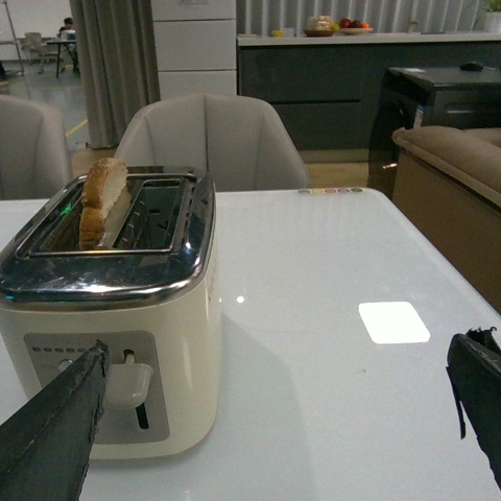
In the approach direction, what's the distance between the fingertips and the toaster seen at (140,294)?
approx. 130 mm
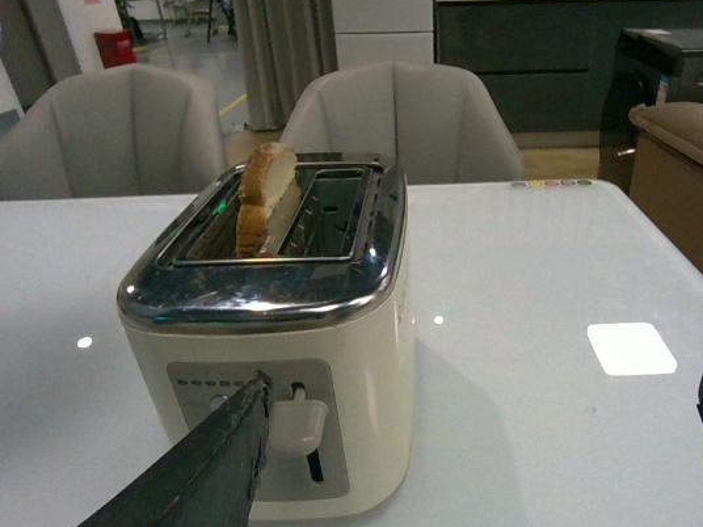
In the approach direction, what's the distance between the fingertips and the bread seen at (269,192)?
approx. 233 mm
